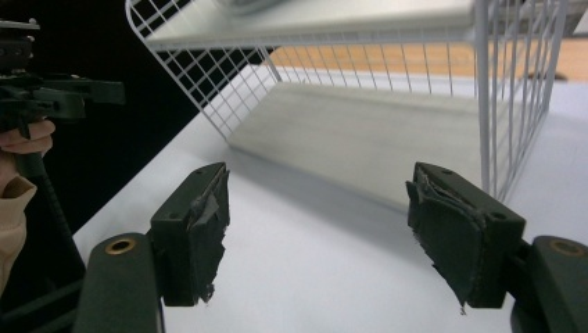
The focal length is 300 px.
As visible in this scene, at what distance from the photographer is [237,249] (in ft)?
1.192

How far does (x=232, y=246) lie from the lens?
369 mm

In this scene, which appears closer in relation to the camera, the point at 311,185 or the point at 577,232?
the point at 577,232

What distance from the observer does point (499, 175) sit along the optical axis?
25.8 centimetres

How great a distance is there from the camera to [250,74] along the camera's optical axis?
25.06 inches

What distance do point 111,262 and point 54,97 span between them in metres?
0.281

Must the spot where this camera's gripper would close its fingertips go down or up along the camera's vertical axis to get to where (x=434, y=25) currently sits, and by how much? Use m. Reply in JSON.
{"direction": "up", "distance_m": 0.085}

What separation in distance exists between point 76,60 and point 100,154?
298mm

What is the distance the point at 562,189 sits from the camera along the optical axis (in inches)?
9.71

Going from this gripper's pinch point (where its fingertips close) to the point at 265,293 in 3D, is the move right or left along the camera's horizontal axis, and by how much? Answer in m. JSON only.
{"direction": "left", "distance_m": 0.038}

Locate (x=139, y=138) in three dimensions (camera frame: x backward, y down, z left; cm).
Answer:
(-105.5, -9.9, 54.1)

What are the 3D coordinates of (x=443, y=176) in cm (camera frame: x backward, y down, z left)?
(-8.8, 0.3, -4.4)

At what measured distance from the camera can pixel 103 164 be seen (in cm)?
101.5

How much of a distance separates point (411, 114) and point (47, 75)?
415mm

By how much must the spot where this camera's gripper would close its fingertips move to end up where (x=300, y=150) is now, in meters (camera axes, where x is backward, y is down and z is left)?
(-0.291, -0.027, 0.000)

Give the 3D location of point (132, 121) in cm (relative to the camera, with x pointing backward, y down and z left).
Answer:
(-102.5, -15.3, 55.0)

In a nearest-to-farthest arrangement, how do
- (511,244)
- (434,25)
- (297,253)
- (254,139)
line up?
(511,244) < (434,25) < (297,253) < (254,139)

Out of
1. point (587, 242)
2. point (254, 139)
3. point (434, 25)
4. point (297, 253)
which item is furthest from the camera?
point (254, 139)

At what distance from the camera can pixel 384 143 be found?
345 mm

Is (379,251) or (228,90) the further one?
(228,90)

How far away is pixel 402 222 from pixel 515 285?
9.15 inches

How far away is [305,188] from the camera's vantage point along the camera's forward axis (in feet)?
1.235

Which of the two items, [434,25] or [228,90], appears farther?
[228,90]

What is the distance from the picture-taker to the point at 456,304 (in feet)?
0.753

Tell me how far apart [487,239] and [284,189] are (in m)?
0.330

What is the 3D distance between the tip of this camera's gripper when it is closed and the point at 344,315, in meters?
0.197

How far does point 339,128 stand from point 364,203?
0.116m
